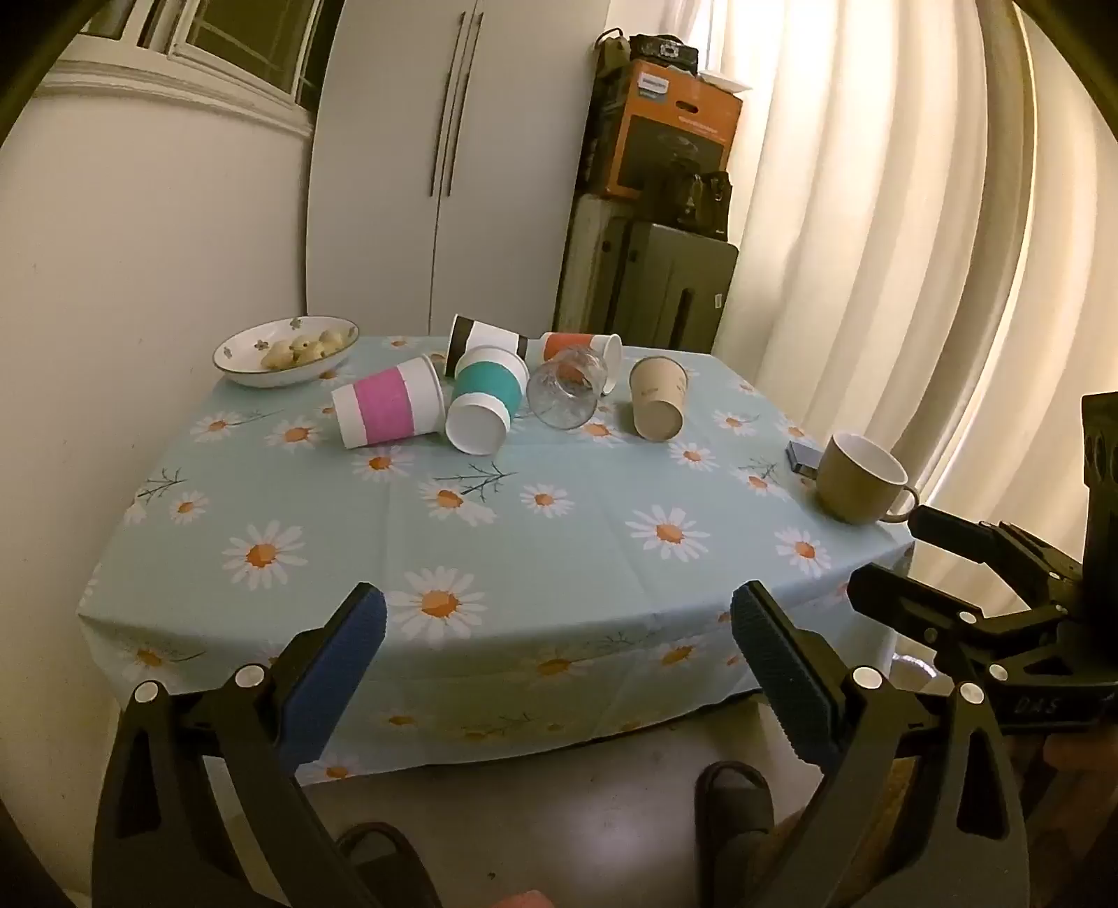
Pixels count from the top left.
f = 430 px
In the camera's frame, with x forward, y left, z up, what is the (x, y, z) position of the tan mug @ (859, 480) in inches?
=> (13.6, -11.4, -0.5)
